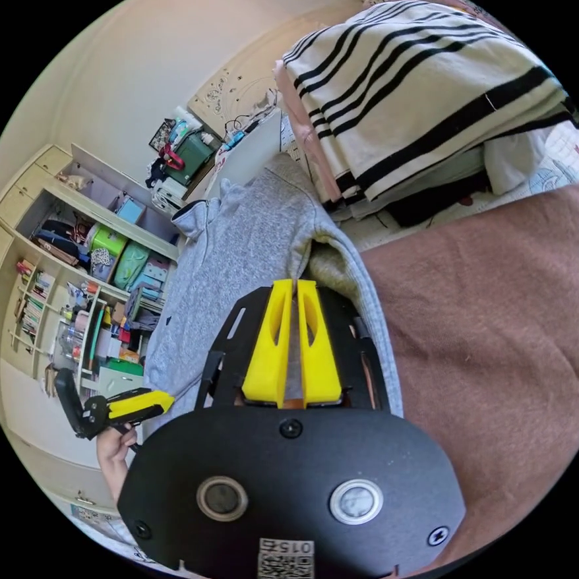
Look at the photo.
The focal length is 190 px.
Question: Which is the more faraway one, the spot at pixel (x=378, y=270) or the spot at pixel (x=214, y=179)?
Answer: Probably the spot at pixel (x=214, y=179).

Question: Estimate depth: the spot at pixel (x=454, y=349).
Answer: Roughly 12cm from the viewpoint.

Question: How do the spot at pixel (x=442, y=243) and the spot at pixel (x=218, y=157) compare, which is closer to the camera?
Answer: The spot at pixel (x=442, y=243) is closest.

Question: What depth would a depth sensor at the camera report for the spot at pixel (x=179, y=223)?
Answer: I'd say 69cm.

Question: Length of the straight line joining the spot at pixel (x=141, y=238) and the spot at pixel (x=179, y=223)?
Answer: About 278cm.

